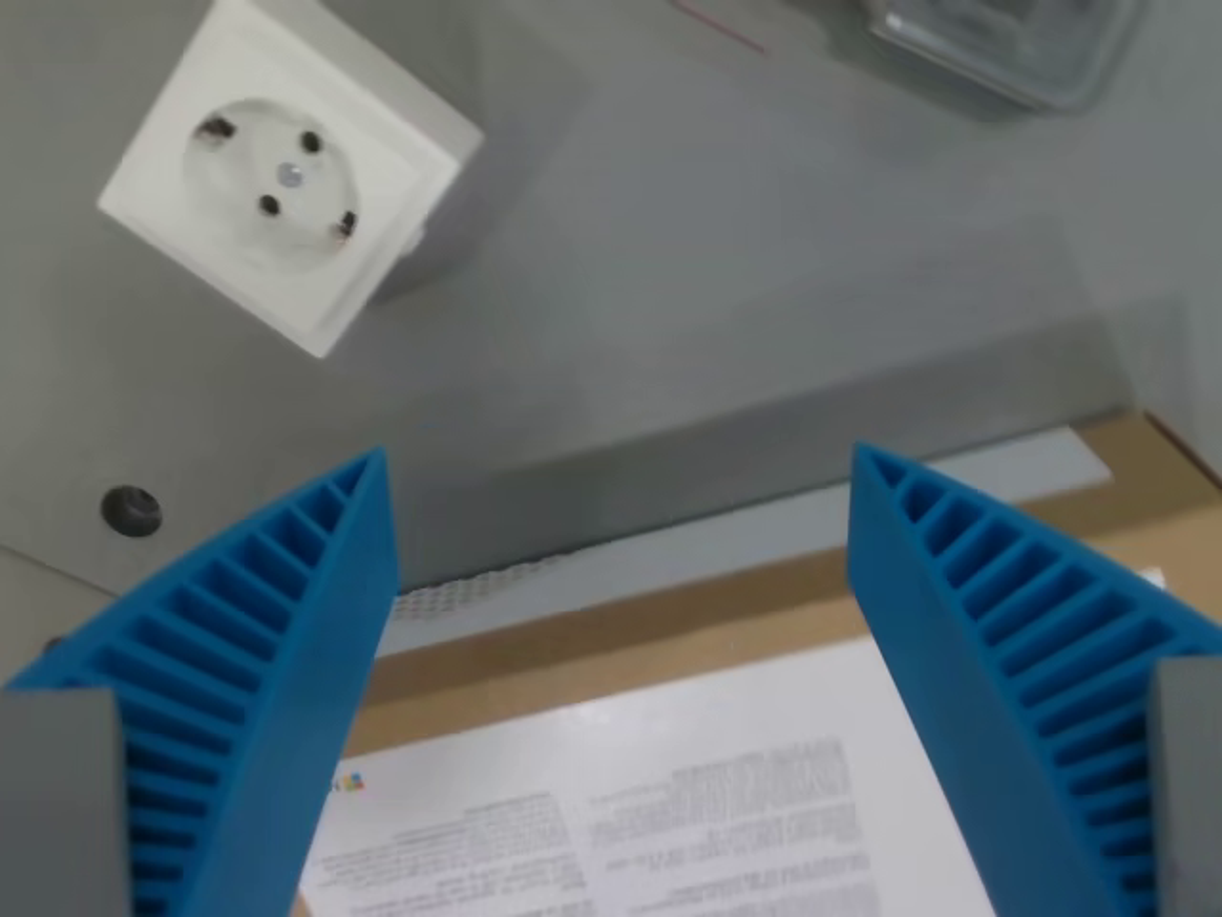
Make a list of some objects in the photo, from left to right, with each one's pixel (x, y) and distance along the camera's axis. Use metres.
1. white power socket: [285, 161]; 0.276 m
2. white printed paper: [793, 786]; 0.317 m
3. clear plastic container: [1043, 54]; 0.279 m
4. brown cardboard box: [1161, 509]; 0.289 m

